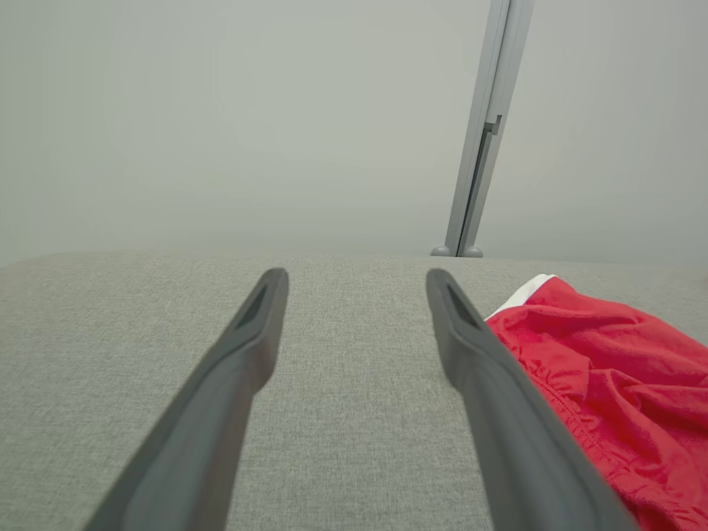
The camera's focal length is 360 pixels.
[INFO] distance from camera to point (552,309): 253 mm
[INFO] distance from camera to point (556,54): 574 mm
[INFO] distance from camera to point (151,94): 615 mm
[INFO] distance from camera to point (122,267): 403 mm
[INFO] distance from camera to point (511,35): 564 mm
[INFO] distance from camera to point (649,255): 762 mm
